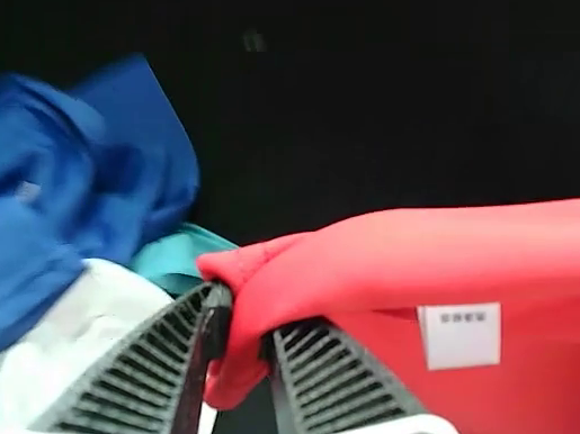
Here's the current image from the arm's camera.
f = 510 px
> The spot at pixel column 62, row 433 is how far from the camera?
approximately 7.9 centimetres
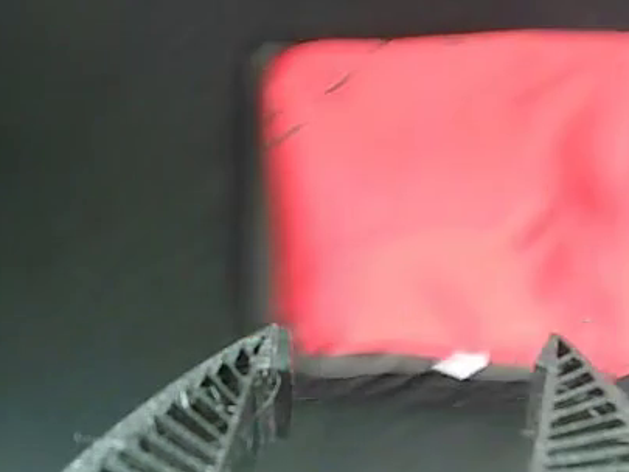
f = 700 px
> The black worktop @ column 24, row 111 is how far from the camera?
approximately 32.8 centimetres
